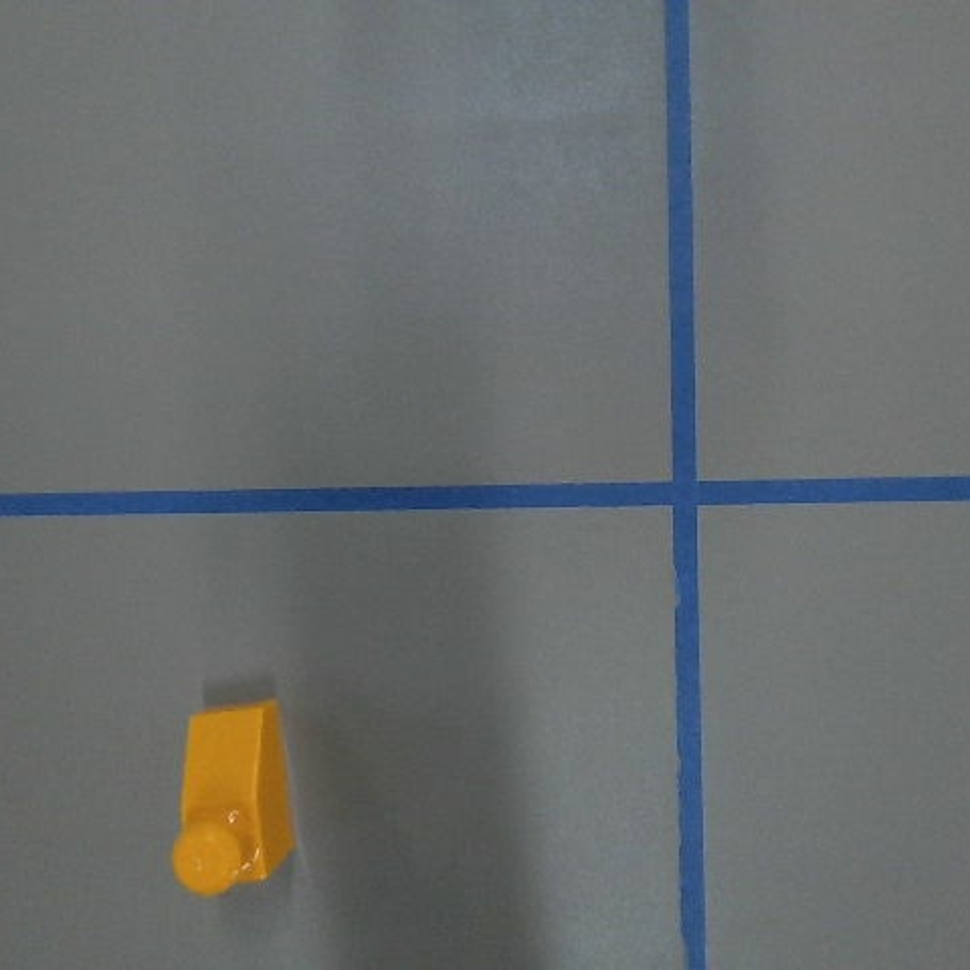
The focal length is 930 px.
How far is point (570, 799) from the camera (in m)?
0.385
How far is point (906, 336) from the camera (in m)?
0.379
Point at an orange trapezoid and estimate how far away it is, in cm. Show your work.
Location: (237, 803)
Edge pixels: (219, 707), (236, 884)
Apparent size = √((236 − 219)² + (884 − 707)²) = 178 px
Actual size ≈ 6.9 cm
Depth = focal length × actual size / apparent size = 930 × 6.9 / 178 = 36.1 cm
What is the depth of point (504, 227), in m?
0.394
